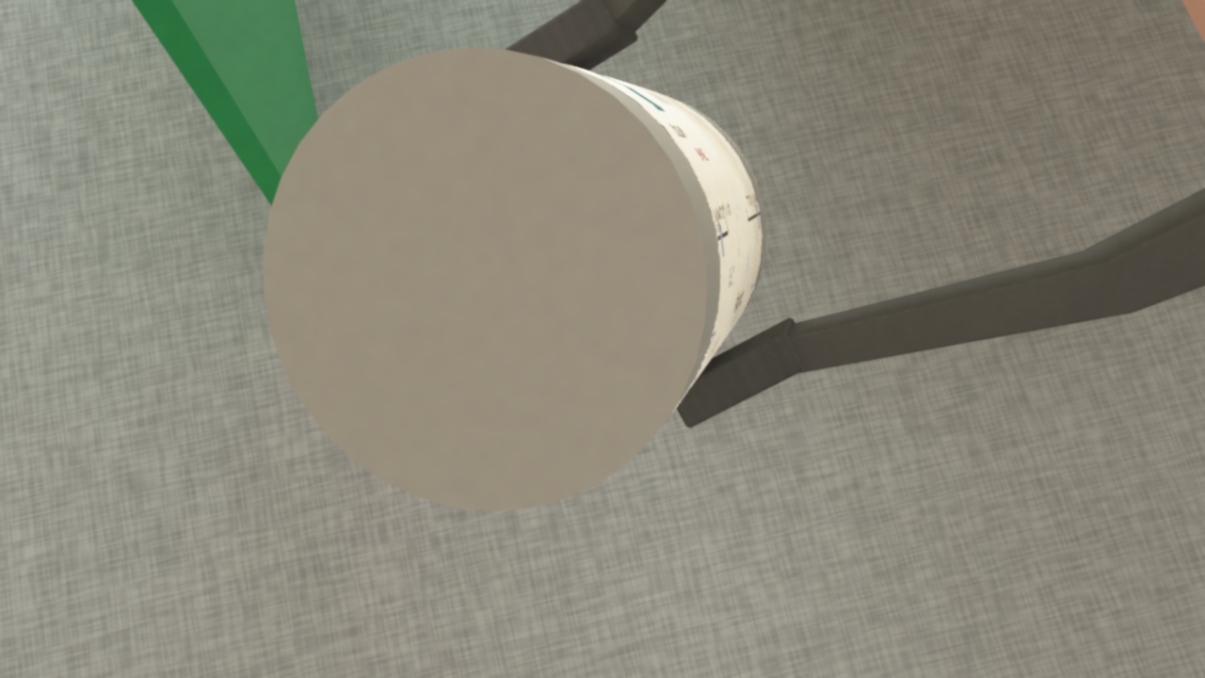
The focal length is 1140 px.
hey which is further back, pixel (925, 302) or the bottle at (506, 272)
Pixel (925, 302)
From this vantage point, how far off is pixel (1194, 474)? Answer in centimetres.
106.1 centimeters
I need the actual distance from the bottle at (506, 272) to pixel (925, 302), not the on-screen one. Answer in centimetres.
8.7 centimeters
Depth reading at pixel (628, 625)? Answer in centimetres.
102.1 centimeters
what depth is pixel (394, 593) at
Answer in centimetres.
102.9 centimeters
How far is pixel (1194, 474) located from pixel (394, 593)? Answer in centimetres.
74.5 centimeters
